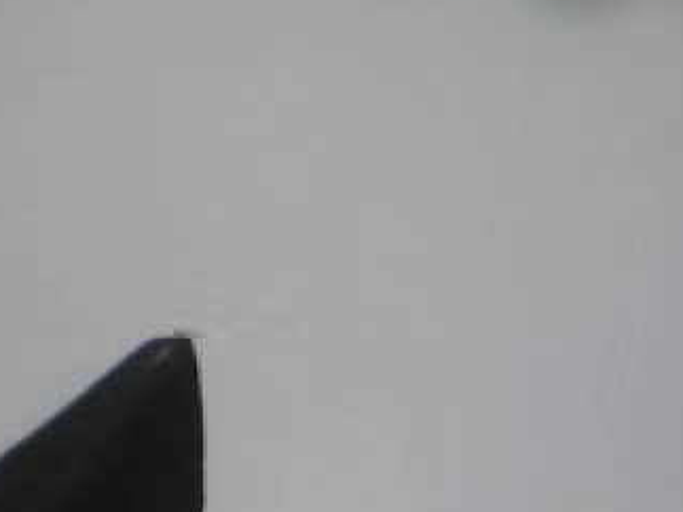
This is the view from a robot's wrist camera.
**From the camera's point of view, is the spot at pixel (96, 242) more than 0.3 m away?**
Yep.

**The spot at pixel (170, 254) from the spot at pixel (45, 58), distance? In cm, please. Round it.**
roughly 14 cm

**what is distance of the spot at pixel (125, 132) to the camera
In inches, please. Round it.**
That's 19 in.

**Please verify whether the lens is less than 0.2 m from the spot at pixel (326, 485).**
Nope.

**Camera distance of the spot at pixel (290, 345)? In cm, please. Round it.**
The camera is 40 cm from the spot at pixel (290, 345).

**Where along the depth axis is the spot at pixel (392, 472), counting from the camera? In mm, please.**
It's 365 mm away.

